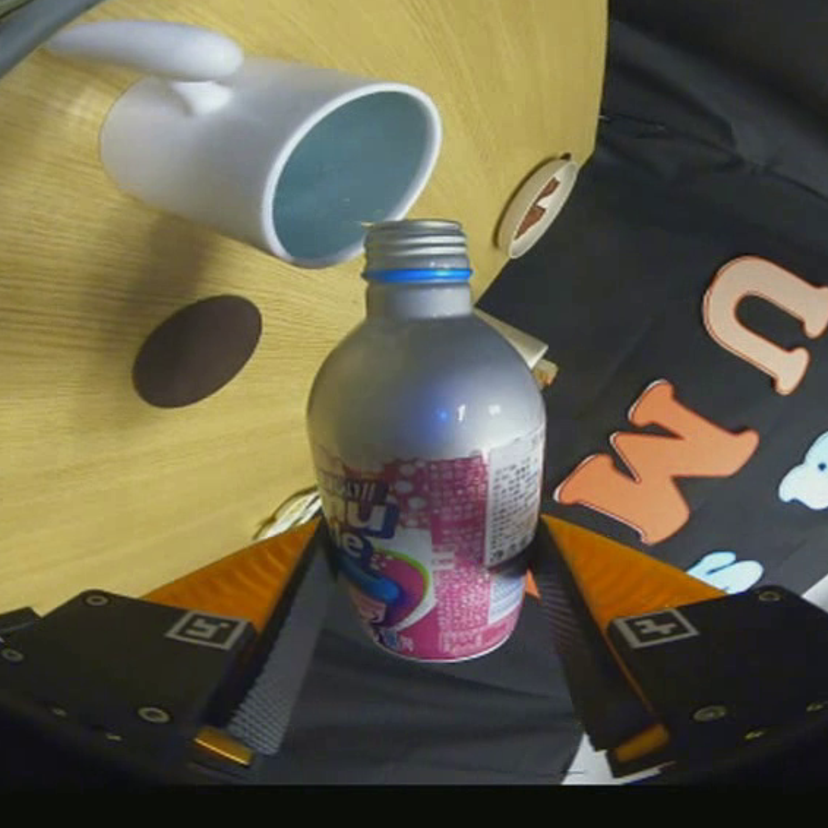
Let's figure out how wide the silver bottle is. -> Close to 62 millimetres.
From where the camera stands, is the dark brown round coaster or the silver bottle closer? -> Going with the silver bottle.
For my depth test, please say which of the black booth cloth and the wooden table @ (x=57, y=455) is the farther object. -> I think the black booth cloth.
